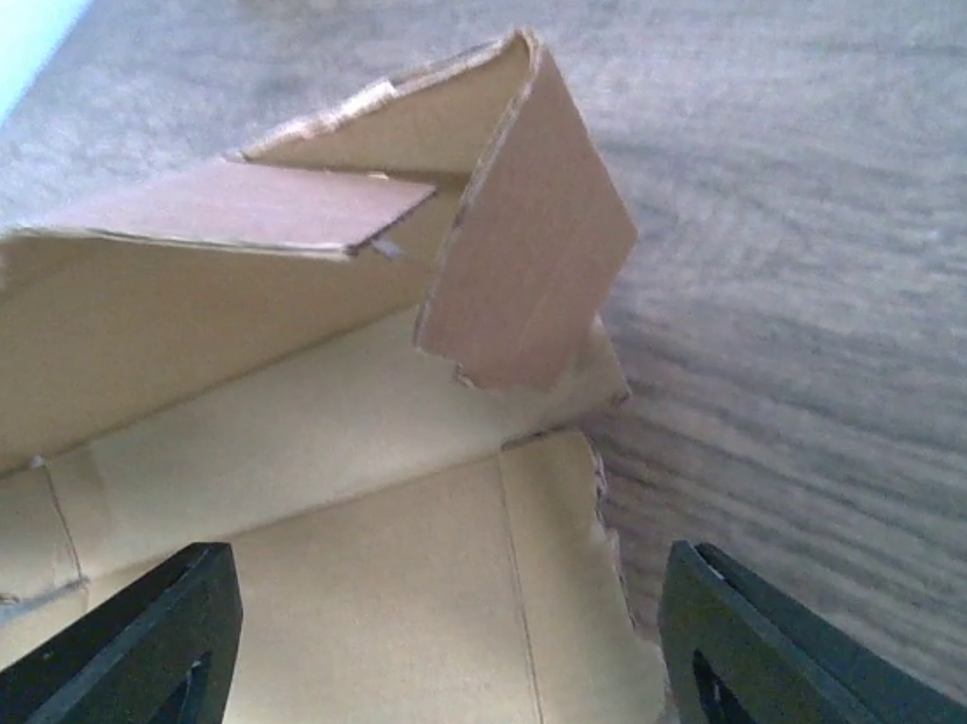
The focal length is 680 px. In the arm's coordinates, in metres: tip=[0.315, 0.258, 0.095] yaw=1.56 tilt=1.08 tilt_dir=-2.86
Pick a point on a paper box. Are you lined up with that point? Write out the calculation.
Paper box: pixel (308, 348)
Where the gripper would land if it went straight down: (618, 658)
Error right in the image ≈ -0.079 m
Error up in the image ≈ 0.090 m
Image right, in the arm's axes = (cos(yaw), sin(yaw)) = (cos(1.56), sin(1.56)) = (0.011, 1.000)
Image up, in the arm's axes = (-sin(yaw), cos(yaw)) = (-1.000, 0.011)
Move = error right * image right + error up * image up = -0.079 * (0.011, 1.000) + 0.090 * (-1.000, 0.011) = (-0.091, -0.078) m
Goal = tip + move = (0.315, 0.258) + (-0.091, -0.078) = (0.224, 0.180) m
Distance to move = sqrt((-0.091)^2 + (-0.078)^2) = 0.120 m
Lined up (within 0.02 m)? 0.120 >= 0.02, so no
